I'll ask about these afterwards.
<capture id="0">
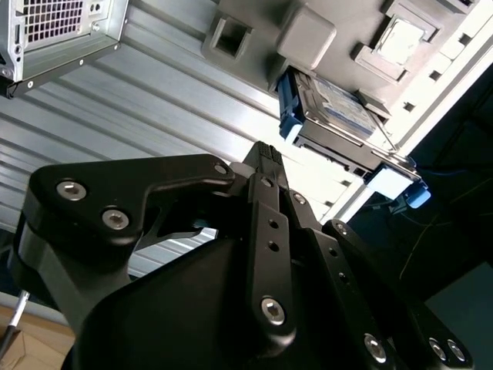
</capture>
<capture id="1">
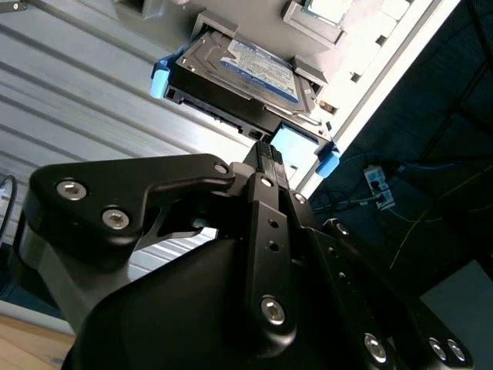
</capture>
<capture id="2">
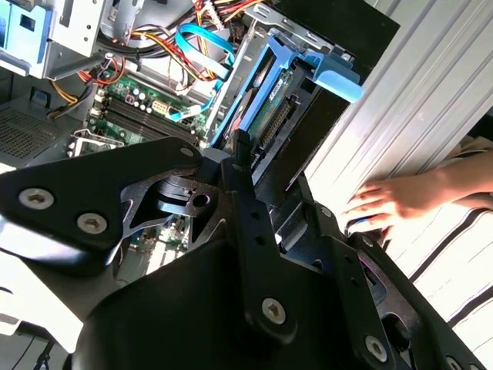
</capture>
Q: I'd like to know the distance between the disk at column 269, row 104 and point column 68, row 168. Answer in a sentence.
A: I get 10.0 cm.
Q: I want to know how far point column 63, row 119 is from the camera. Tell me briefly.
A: Roughly 42.2 cm from the viewpoint.
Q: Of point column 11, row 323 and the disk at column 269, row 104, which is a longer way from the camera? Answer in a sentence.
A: It's point column 11, row 323.
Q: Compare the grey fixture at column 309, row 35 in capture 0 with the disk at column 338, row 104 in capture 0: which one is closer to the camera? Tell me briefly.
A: The grey fixture, by the look of it.
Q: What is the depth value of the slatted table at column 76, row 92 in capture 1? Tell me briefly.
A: Depth: 33.8 cm.
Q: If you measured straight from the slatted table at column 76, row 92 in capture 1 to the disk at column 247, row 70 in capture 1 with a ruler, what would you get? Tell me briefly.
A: Close to 23.2 cm.
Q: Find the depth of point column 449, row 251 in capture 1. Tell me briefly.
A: Looks like 150.8 cm.
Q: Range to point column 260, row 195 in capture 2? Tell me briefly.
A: Depth: 14.9 cm.
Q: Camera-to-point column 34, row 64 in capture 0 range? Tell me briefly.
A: Approximately 20.8 cm.
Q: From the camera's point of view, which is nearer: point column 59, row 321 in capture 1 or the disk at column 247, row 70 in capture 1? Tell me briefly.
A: Going with the disk at column 247, row 70 in capture 1.
